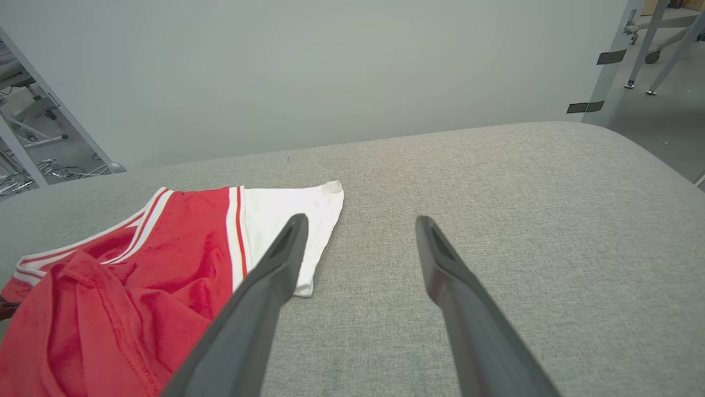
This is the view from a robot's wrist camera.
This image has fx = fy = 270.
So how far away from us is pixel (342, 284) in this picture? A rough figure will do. 21 cm
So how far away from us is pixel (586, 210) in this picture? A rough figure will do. 24 cm
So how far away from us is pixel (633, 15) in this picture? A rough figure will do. 41 cm
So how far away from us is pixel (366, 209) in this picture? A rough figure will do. 27 cm
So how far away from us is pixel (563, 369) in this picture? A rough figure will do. 15 cm
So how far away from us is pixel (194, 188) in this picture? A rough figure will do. 35 cm
